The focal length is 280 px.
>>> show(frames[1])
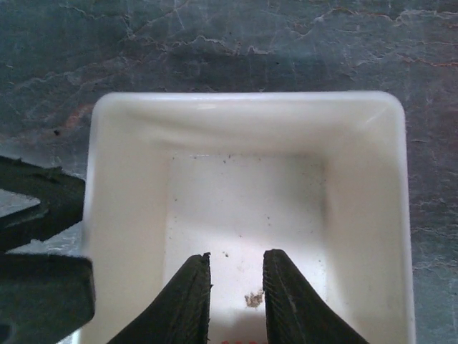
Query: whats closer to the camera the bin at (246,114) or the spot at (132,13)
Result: The bin at (246,114)
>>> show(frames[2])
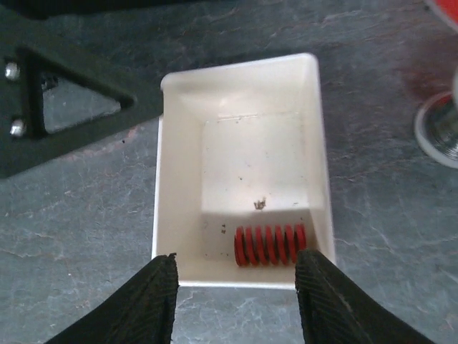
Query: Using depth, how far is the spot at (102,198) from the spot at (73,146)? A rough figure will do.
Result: 16cm
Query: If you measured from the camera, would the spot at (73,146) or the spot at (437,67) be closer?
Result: The spot at (73,146)
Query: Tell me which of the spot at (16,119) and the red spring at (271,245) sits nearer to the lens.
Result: The spot at (16,119)
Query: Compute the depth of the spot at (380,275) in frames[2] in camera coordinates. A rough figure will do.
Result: 20cm
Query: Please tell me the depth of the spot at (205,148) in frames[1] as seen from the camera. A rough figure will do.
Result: 15cm
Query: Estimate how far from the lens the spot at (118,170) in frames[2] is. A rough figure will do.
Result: 27cm
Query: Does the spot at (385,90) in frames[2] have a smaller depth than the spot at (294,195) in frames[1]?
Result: No
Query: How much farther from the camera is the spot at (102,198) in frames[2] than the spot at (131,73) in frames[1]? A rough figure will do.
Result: 9cm
